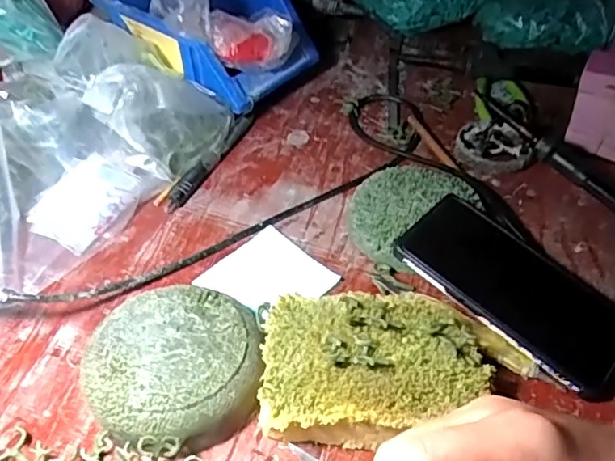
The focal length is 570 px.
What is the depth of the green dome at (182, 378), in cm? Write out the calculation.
Edge pixels: (80, 367), (263, 367)
Real size: about 11.0 cm
Size in the image = 263 - 80 = 183 px
Distance = focal length * real size / size in the image = 570 * 11.0 / 183 = 34.3 cm
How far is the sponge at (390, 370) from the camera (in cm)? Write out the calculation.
Edge pixels: (264, 366), (494, 372)
Real size: about 13.9 cm
Size in the image = sqrt((494 - 264)^2 + (372 - 366)^2) = 230 px
Distance = focal length * real size / size in the image = 570 * 13.9 / 230 = 34.4 cm
